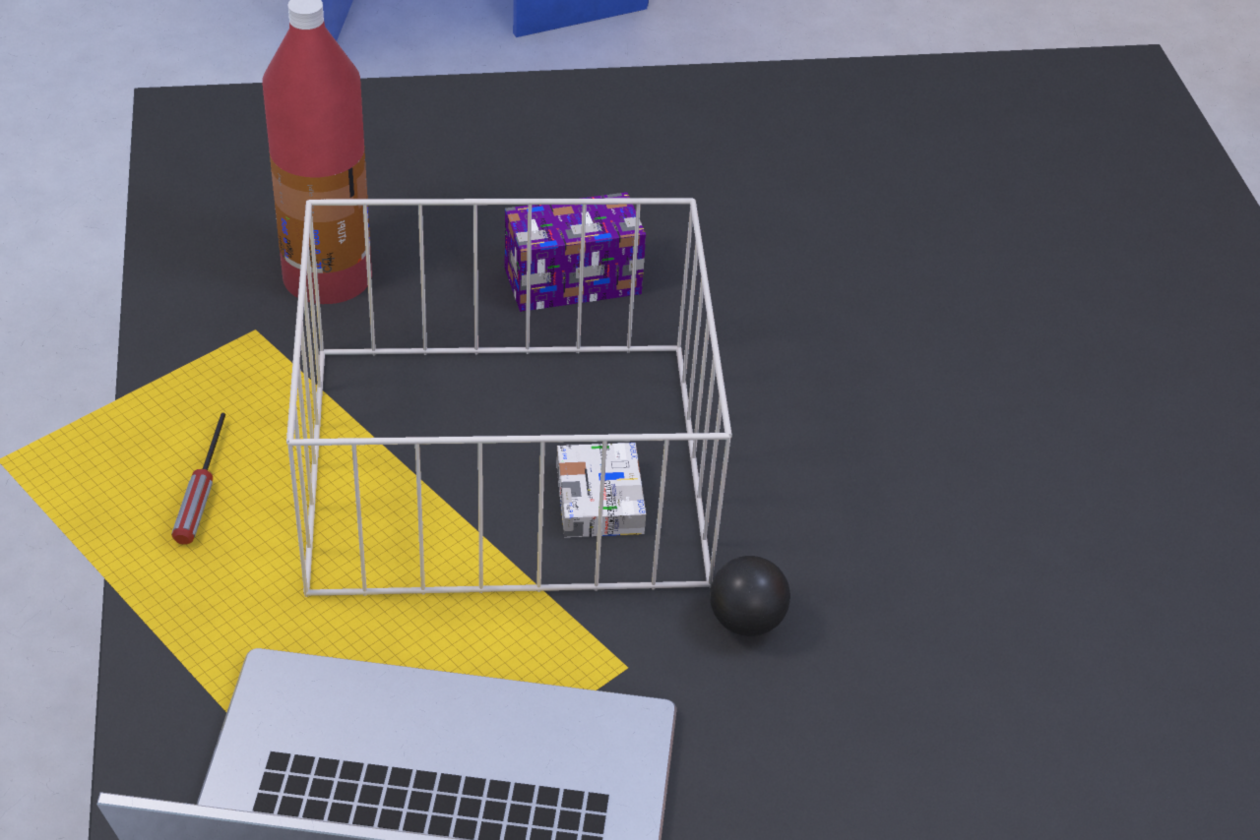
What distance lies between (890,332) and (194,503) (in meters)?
0.691

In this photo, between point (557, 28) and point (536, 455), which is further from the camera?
point (557, 28)

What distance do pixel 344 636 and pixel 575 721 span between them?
211 millimetres

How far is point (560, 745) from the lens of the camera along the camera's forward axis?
4.776 feet

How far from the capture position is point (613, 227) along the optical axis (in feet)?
5.933

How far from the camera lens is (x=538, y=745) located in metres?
1.455

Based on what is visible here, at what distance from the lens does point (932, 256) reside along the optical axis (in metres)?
1.926

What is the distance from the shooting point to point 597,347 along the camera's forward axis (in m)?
1.791

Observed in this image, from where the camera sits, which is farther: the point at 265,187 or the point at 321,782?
the point at 265,187

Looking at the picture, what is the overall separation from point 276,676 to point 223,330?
432 mm

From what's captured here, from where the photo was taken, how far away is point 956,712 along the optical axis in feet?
4.965

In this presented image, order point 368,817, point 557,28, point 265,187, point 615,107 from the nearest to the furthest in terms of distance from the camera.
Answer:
1. point 368,817
2. point 265,187
3. point 615,107
4. point 557,28

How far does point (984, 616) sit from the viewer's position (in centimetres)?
158.7

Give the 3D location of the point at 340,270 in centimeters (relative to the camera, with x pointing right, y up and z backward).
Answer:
(-28.0, 14.5, -180.0)

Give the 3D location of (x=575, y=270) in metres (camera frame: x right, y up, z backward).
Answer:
(-0.053, 0.145, -1.813)

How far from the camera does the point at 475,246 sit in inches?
66.57

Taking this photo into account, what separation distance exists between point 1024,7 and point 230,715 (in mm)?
2500

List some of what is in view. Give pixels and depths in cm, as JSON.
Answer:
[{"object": "ball", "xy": [749, 595], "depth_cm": 151.3}]
